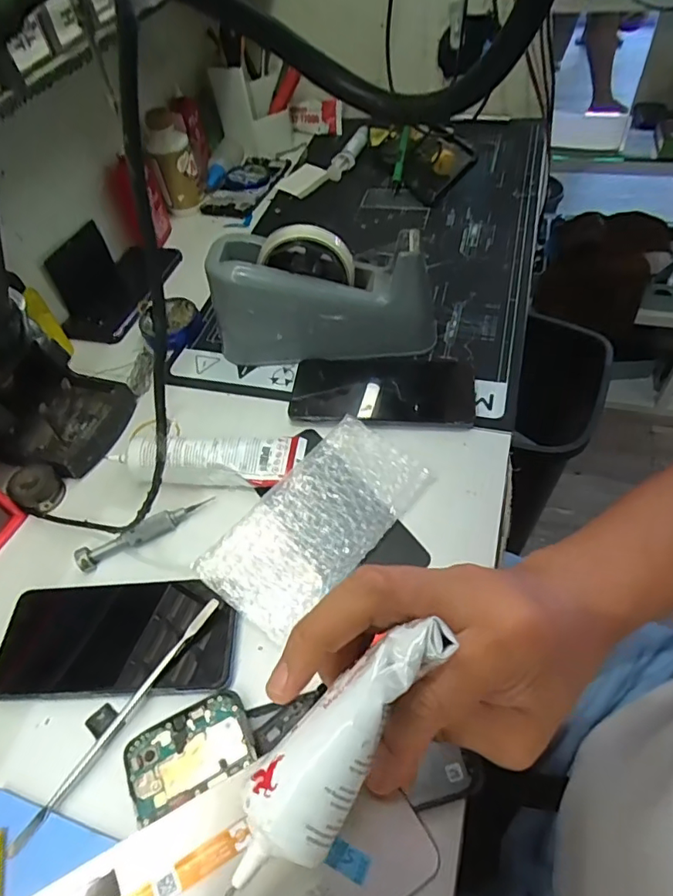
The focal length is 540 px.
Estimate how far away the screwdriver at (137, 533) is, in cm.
40.9
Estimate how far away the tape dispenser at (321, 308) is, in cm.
49.3
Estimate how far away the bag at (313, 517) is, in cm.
40.0
